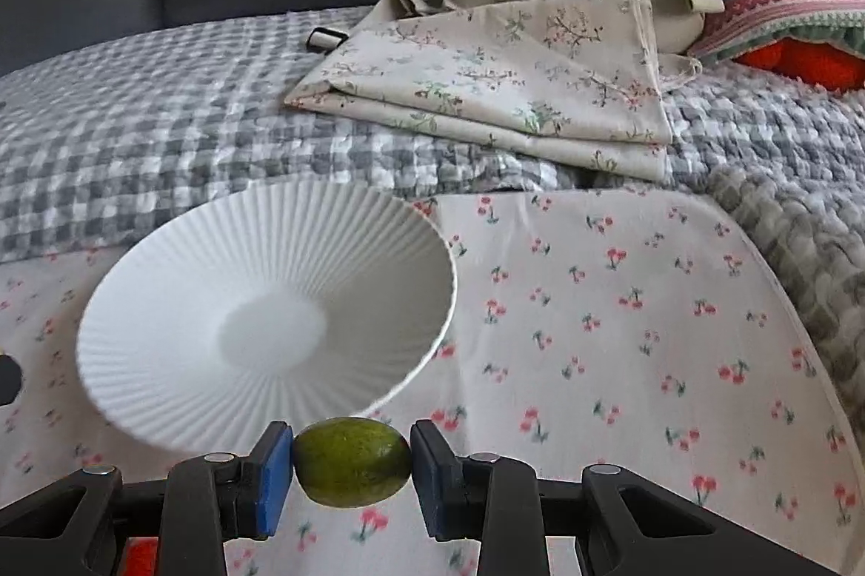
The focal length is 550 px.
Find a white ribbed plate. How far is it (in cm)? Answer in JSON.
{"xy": [297, 305], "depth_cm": 34.1}
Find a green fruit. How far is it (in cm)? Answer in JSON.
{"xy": [350, 462], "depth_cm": 13.0}
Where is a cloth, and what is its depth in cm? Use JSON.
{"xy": [560, 78], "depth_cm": 43.5}
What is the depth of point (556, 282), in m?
0.324
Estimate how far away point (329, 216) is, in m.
0.363
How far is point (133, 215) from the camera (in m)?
0.409
